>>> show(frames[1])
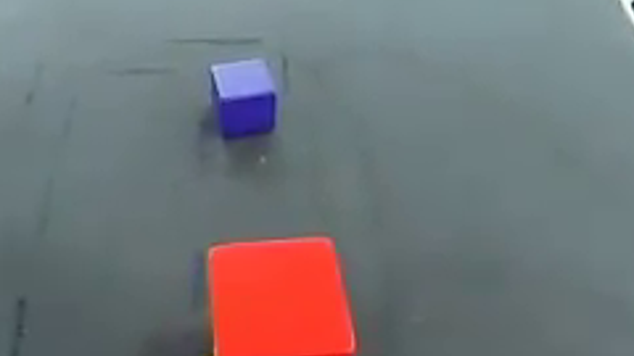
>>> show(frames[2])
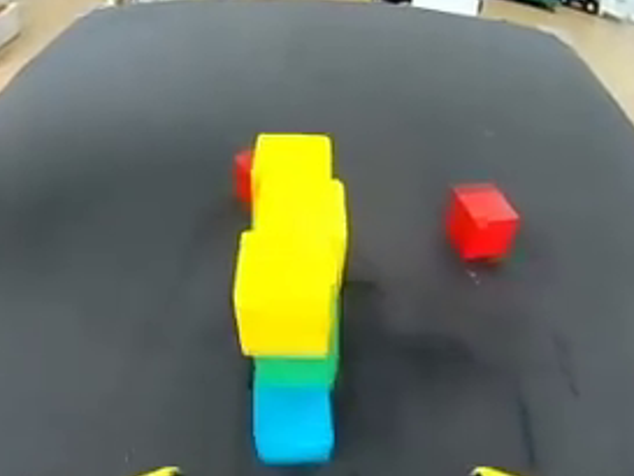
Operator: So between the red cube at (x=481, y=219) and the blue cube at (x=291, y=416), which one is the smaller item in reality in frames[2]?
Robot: blue cube
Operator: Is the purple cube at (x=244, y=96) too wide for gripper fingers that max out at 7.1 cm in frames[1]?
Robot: nope
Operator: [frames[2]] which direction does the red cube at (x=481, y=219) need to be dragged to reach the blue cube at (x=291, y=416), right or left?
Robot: left
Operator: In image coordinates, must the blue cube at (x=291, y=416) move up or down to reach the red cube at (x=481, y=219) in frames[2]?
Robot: up
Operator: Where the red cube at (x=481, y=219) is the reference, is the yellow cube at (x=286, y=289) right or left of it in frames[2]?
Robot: left
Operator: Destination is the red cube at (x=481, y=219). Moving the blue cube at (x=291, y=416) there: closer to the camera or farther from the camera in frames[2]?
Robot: farther
